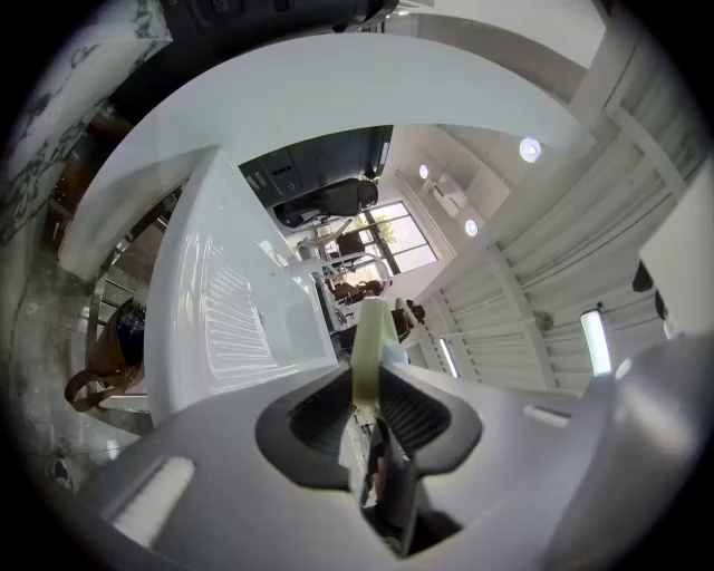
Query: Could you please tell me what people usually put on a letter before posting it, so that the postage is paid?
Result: A postage stamp
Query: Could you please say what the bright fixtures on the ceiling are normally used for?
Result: They are normally used to light up a room.
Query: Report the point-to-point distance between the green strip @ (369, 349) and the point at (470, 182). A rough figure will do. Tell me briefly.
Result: Looks like 21 feet.
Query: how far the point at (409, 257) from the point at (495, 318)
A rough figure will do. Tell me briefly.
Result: approx 13 feet
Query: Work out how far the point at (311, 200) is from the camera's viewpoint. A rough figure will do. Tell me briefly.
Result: Roughly 4 feet.
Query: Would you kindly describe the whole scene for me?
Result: This is a wide, round-edged view of a bright indoor room, seen at a tilted angle. A grey gripper is in the foreground, with a shiny white basin with ridges beside it and a brown item with a strap to the left. A window and a pale ceiling with several lights can be seen further away.
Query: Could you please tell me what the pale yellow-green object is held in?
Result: The gripper's jaws
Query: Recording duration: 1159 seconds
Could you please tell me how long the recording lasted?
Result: The recording lasted 1159 seconds.
